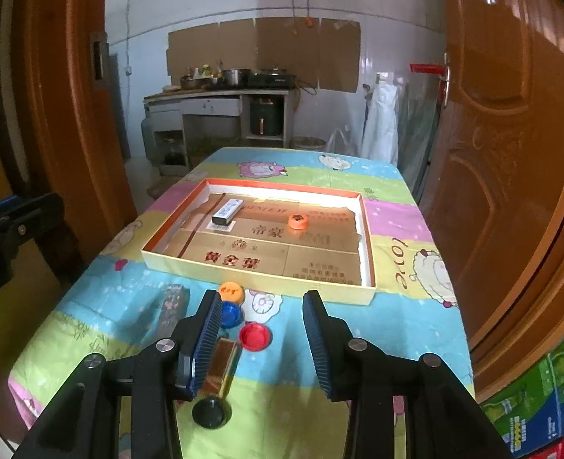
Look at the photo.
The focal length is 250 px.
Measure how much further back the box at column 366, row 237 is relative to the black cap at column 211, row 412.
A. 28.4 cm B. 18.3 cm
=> B
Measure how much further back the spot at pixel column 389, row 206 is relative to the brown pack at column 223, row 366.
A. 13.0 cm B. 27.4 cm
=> B
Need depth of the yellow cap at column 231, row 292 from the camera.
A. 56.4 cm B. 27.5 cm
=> B
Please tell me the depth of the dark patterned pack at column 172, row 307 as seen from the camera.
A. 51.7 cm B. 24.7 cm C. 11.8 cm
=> B
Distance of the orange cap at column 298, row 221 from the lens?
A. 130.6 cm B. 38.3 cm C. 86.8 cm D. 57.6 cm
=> B
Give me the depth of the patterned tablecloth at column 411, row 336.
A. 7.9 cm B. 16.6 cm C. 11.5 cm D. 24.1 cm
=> D
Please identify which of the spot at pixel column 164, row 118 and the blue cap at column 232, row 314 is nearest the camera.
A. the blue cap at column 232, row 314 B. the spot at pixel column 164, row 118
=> A
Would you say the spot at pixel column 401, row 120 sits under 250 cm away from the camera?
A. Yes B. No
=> A
